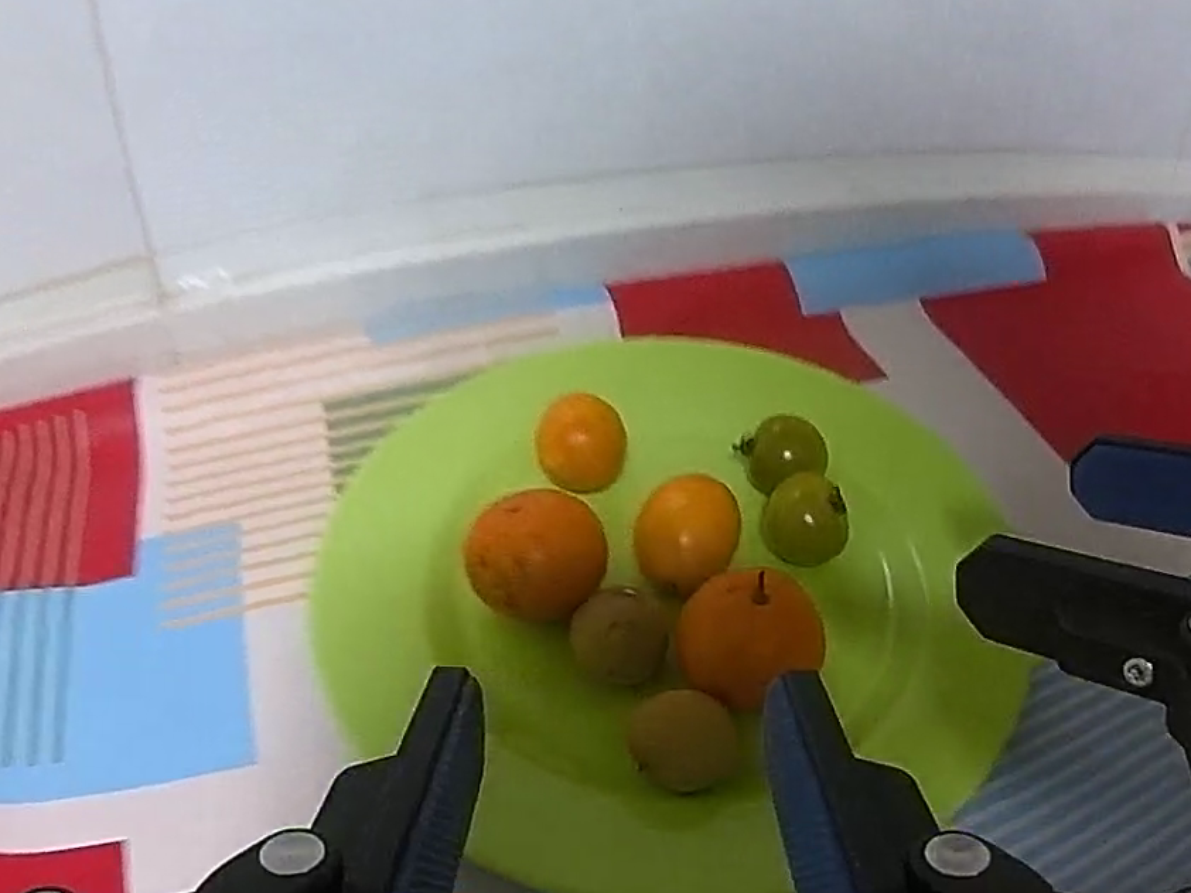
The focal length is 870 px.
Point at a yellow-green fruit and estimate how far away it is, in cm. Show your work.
Location: (685, 739)
Endpoints: (637, 764), (732, 717)
Apparent size = √((732 - 637)² + (764 - 717)²) = 106 px
Physical size ≈ 2.7 cm
Depth = focal length × physical size / apparent size = 870 × 2.7 / 106 = 22.2 cm
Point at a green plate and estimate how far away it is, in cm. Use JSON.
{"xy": [566, 817], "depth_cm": 20.3}
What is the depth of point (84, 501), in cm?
28.7
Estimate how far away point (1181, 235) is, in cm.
45.8
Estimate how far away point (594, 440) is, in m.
0.287
